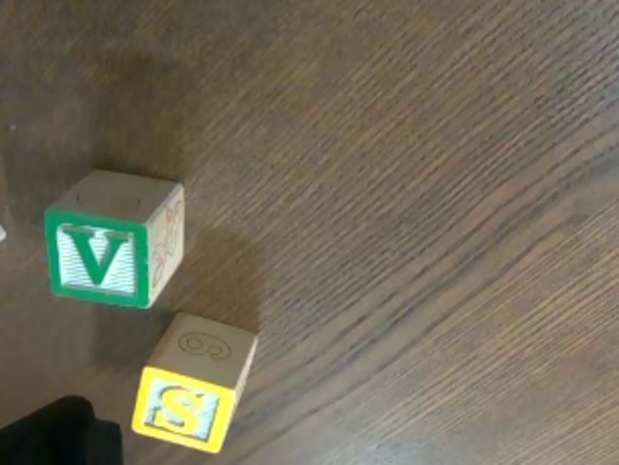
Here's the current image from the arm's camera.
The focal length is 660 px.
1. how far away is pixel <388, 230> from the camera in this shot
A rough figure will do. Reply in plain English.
The distance between the camera and pixel <388, 230> comes out to 9 in.
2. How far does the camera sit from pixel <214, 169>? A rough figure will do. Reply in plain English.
The distance from the camera to pixel <214, 169> is 9 in.
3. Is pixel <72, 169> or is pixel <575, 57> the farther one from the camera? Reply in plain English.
Of the two, pixel <72, 169> and pixel <575, 57>, the farther is pixel <72, 169>.
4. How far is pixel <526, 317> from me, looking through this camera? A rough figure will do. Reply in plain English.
The estimated depth of pixel <526, 317> from the camera is 9 in.
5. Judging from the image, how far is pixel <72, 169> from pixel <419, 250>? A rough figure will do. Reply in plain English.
The vector from pixel <72, 169> to pixel <419, 250> has a length of 5 in.
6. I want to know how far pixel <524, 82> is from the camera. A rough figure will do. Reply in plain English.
Pixel <524, 82> appears at a camera distance of 7 in.
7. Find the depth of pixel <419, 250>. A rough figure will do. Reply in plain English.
Pixel <419, 250> lies at roughly 9 in from the camera.
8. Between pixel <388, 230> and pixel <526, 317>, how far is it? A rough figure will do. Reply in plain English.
Measured point to point, pixel <526, 317> and pixel <388, 230> are 2 in apart.
